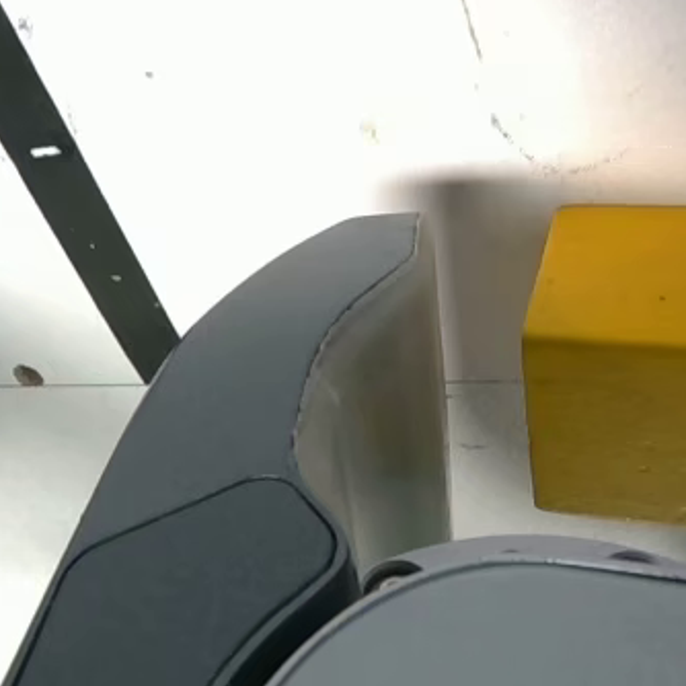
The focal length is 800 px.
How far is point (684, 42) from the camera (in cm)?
12.7
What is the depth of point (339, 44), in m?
0.143
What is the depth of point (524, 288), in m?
0.164
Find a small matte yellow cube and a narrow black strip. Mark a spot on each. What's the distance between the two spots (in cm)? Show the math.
Small matte yellow cube: pixel (664, 350), depth ~ 11.6 cm
Narrow black strip: pixel (103, 261), depth ~ 19.3 cm
Gap in the image plane ~ 11.3 cm
Depth gap = 19.3 - 11.6 = 7.7 cm
Straight-line distance = sqrt(gap in the image plane**2 + depth gap**2) = sqrt(11.3**2 + 7.7**2) = 13.7 cm
